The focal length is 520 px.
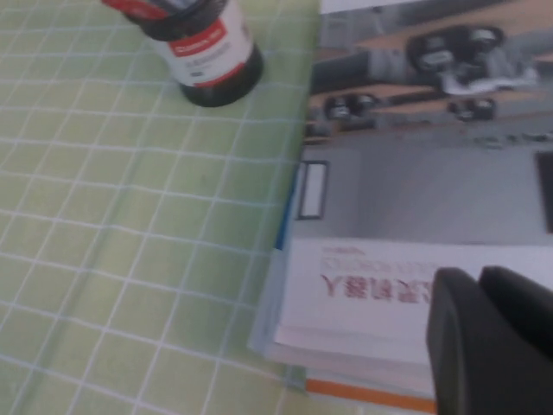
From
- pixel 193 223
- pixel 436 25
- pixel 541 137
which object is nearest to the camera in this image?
pixel 541 137

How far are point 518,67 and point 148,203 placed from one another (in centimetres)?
29.0

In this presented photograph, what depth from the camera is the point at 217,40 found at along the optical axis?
41.1 cm

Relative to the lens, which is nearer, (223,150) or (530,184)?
(530,184)

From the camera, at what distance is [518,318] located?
0.292 feet

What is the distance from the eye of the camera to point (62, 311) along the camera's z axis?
406 millimetres

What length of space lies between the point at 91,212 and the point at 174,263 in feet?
0.347

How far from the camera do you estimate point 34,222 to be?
0.466m

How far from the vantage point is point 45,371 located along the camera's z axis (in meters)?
0.382

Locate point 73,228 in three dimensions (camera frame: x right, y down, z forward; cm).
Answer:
(-16.7, 1.3, 44.8)

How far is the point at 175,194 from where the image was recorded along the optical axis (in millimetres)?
434

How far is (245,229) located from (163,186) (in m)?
0.093

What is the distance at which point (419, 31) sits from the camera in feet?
1.190

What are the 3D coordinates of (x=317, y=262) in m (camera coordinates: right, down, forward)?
(0.027, 0.028, 0.295)

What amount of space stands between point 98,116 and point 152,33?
14.2 cm

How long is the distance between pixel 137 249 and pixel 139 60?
22.7 cm

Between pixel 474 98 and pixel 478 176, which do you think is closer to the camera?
pixel 478 176

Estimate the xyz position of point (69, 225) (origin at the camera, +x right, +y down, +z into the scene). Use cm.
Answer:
(-17.2, 1.0, 45.2)

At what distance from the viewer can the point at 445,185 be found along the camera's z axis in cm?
29.6

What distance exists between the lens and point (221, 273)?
38.1cm

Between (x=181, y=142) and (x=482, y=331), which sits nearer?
(x=482, y=331)

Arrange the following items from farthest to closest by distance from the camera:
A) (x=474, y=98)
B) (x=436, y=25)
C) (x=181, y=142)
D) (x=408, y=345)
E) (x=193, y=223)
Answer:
(x=181, y=142)
(x=193, y=223)
(x=436, y=25)
(x=474, y=98)
(x=408, y=345)

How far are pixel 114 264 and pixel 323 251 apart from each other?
194 mm
